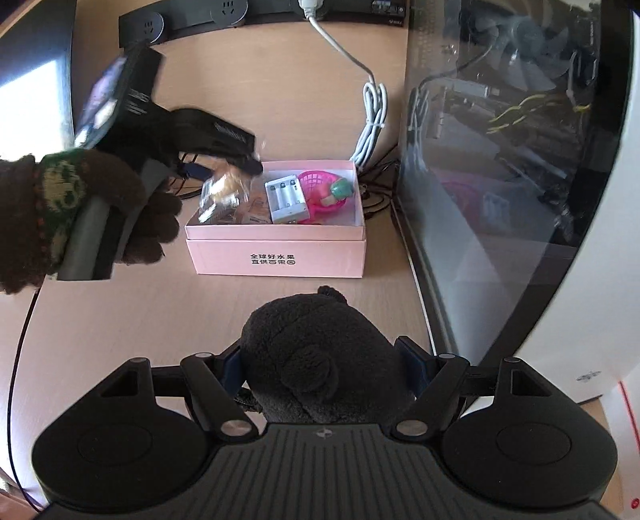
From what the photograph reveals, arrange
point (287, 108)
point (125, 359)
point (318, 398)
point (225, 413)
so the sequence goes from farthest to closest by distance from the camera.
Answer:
point (287, 108), point (125, 359), point (318, 398), point (225, 413)

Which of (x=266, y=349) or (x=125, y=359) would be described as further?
(x=125, y=359)

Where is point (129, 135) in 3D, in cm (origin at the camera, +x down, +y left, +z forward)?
(-8.5, 11.6, 14.0)

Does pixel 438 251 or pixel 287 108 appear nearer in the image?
pixel 438 251

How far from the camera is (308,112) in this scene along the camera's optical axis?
41.5 cm

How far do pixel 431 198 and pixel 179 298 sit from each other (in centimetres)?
28.4

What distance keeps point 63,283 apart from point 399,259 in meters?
0.470

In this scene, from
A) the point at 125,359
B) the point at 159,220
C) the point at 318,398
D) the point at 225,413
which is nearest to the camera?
the point at 225,413

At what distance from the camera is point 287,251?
0.291m

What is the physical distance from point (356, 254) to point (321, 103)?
0.272 metres

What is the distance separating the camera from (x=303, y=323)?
10.7cm

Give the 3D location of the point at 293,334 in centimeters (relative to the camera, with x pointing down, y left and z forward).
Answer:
(2.1, 1.0, 10.5)

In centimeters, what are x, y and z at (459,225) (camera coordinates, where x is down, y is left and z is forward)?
(-3.8, -10.5, 20.8)

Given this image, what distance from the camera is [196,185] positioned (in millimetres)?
504

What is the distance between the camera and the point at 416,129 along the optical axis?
0.313 metres

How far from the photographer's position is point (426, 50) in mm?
247

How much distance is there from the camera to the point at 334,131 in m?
0.432

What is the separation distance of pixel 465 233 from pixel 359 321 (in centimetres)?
13.2

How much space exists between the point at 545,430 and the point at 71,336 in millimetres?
395

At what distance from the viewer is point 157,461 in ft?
0.139

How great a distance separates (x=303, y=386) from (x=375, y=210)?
378 mm

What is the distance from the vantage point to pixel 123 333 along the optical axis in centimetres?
26.0

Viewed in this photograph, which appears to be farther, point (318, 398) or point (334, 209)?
point (334, 209)
